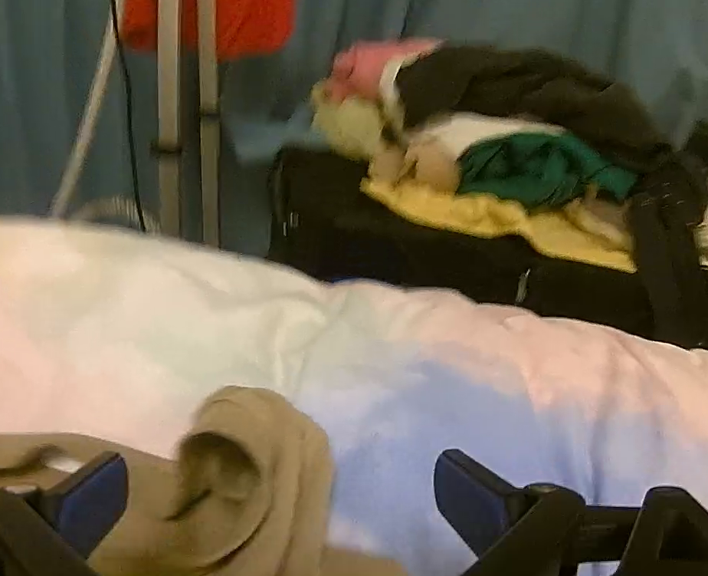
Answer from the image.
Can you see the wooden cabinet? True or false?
false
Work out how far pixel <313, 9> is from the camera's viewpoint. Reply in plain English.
In this image, the depth of pixel <313, 9> is roughly 1154 mm.
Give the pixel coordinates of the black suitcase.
<427, 248>
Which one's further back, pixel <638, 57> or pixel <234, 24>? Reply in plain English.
Of the pair pixel <638, 57> and pixel <234, 24>, the one farther out is pixel <638, 57>.
